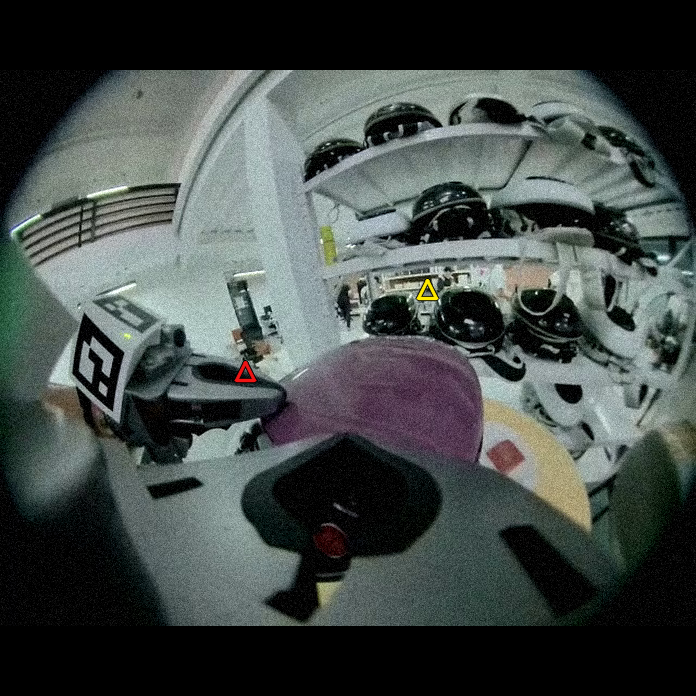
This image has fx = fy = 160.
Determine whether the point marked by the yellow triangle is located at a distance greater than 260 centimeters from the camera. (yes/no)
Yes

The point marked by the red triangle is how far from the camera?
Approx. 15.1 centimeters

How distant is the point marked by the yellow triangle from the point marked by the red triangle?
Approx. 522.9 centimeters

